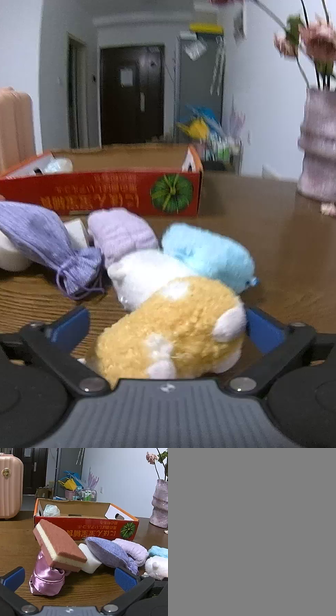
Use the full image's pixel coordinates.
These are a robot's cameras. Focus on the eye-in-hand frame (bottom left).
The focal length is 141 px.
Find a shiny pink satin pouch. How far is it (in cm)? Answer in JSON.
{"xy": [47, 579], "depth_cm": 19.9}
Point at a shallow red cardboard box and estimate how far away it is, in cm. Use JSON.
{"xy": [86, 528], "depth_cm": 39.0}
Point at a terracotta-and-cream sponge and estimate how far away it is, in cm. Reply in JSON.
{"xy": [59, 547], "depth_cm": 20.8}
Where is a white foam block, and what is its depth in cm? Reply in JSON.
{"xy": [89, 559], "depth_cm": 25.2}
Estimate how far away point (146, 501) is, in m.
1.013
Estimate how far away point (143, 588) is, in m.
0.075
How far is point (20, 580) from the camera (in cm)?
12.5
